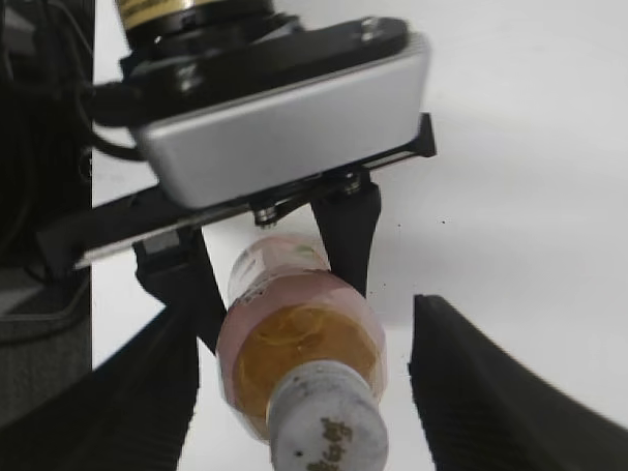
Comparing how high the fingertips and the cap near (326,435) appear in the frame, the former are higher.
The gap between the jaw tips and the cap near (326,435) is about 2 cm.
